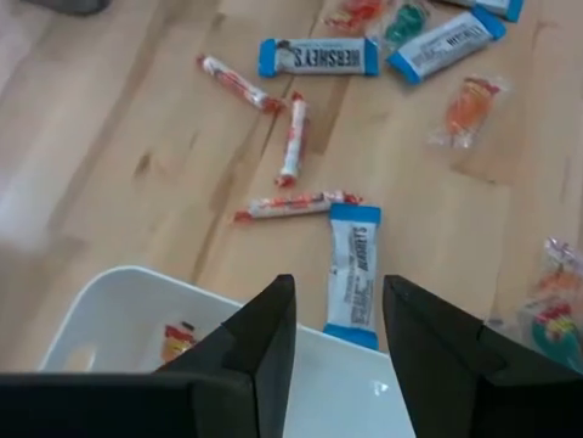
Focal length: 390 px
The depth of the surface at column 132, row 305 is 0.21 m.
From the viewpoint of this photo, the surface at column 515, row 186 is 0.27 m away.
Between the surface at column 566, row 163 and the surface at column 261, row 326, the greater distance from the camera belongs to the surface at column 566, row 163.
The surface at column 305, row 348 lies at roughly 0.24 m from the camera.
